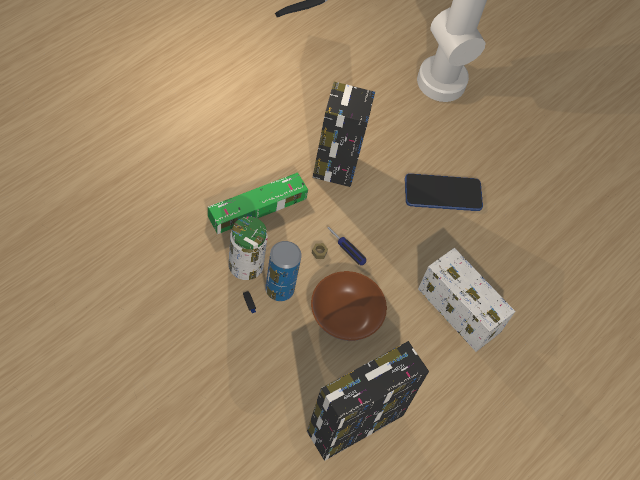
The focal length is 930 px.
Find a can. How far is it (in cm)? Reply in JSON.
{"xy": [283, 270], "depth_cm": 156.3}
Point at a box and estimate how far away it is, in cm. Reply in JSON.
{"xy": [342, 133], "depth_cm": 167.0}
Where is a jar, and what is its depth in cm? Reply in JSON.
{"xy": [247, 248], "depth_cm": 158.0}
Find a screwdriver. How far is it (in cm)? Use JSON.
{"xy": [350, 249], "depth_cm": 171.9}
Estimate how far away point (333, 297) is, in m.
1.679
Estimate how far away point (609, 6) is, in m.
2.139
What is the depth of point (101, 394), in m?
1.546
